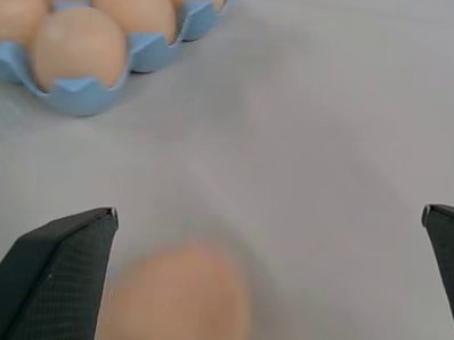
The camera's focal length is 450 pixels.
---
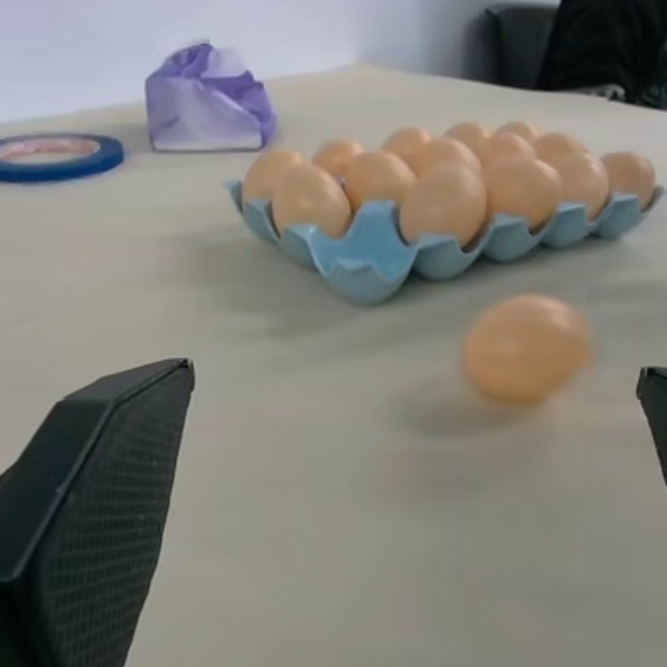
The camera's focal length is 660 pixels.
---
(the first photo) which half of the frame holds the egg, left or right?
left
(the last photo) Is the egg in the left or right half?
right
